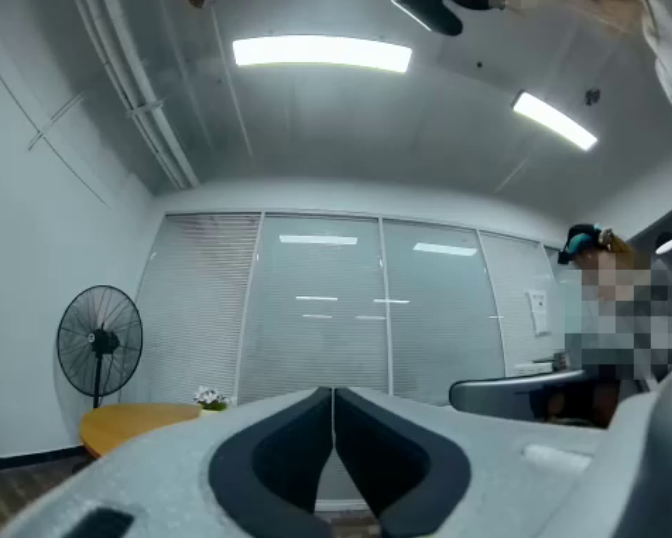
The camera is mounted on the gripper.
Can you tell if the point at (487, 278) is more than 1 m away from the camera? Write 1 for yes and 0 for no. 1
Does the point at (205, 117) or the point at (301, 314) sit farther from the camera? the point at (205, 117)
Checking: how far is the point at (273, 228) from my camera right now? 1.88 m
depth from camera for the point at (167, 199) 1.92 m
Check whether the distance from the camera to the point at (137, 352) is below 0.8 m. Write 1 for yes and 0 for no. 0
